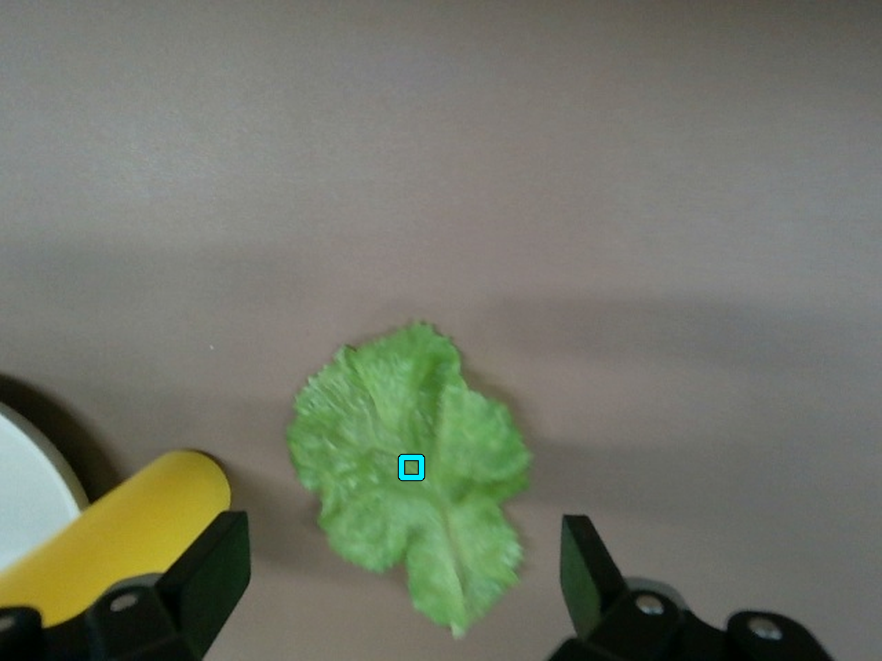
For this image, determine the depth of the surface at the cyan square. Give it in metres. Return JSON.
{"estimate_m": 0.280}

